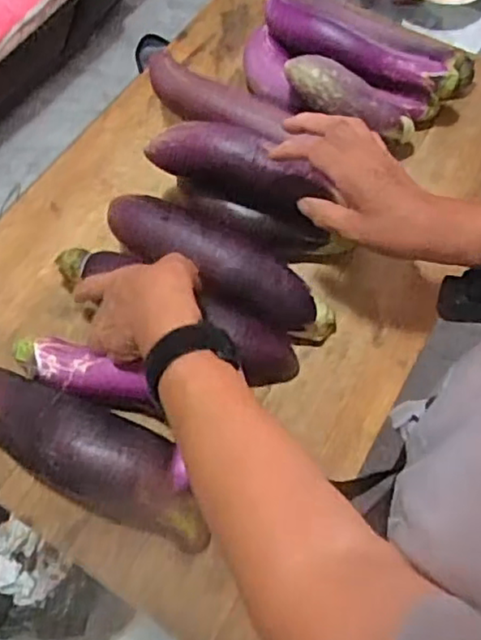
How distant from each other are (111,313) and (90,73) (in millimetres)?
1353

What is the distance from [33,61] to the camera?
1706 mm

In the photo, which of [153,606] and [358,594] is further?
[153,606]

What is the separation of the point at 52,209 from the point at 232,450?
379 mm

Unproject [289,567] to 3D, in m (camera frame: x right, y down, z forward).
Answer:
(0.023, 0.114, 0.318)

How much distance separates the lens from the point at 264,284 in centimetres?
55.4

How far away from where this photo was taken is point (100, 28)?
1.758m

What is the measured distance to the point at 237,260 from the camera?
55.3 cm

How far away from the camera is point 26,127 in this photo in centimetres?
158.7

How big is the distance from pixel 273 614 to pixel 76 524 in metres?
0.284

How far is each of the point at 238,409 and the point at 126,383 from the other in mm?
181

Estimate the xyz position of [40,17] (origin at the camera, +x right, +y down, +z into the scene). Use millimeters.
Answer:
(-461, -697, 1378)

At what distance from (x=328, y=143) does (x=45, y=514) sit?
0.381 m

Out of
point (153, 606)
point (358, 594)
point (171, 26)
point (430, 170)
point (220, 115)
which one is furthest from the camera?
point (171, 26)

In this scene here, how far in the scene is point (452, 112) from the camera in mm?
675

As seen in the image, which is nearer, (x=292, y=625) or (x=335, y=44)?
(x=292, y=625)

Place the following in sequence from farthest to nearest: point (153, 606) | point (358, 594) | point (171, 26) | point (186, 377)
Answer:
point (171, 26)
point (153, 606)
point (186, 377)
point (358, 594)

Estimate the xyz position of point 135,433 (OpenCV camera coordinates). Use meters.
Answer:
(-0.083, 0.086, 0.524)

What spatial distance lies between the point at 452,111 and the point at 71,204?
42.8 cm

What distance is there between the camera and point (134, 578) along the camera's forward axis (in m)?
0.530

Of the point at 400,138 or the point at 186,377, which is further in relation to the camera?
the point at 400,138

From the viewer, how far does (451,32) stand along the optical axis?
1.201 meters

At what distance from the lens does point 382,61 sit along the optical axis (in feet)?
2.015
